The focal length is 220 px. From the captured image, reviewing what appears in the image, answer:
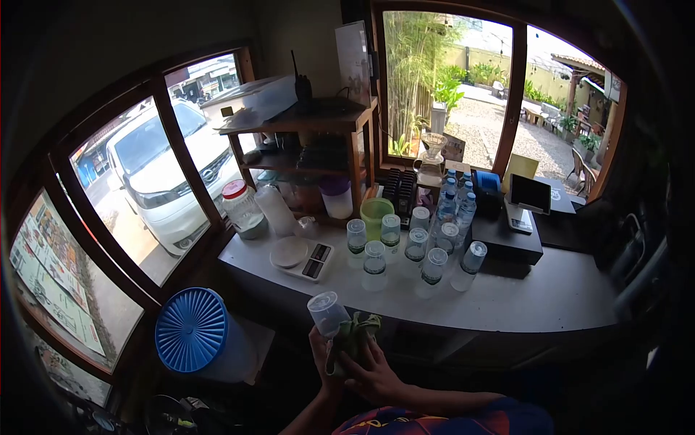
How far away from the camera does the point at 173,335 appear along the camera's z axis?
19.94 inches

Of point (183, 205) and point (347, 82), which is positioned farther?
point (183, 205)

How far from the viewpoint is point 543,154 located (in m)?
3.606

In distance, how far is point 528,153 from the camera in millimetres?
3672

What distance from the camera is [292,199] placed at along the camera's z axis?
1.005m

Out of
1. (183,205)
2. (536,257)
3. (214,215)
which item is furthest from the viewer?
(183,205)

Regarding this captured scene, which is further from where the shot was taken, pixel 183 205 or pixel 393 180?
pixel 183 205

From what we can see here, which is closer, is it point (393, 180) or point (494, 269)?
point (494, 269)

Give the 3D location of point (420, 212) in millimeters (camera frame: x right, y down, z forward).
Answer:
(247, 2, 705)

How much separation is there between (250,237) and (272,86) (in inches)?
26.49

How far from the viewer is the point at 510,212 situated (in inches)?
29.13

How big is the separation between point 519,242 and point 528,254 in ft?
0.217

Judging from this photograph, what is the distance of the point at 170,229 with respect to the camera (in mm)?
1827

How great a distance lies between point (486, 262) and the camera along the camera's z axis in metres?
0.681

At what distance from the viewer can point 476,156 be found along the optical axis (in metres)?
3.565

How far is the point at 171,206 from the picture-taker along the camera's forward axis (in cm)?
178.8

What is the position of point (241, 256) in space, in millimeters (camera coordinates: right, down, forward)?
(-431, 188, 848)

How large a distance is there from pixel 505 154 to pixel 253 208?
1232 mm

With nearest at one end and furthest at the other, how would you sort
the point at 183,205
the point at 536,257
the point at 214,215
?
the point at 536,257 < the point at 214,215 < the point at 183,205

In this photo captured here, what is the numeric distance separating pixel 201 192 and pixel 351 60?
0.787 meters

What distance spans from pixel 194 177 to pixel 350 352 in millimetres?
844

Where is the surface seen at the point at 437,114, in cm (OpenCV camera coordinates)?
(176.0, -185.0, 371.6)

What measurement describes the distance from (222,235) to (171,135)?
52.3 cm
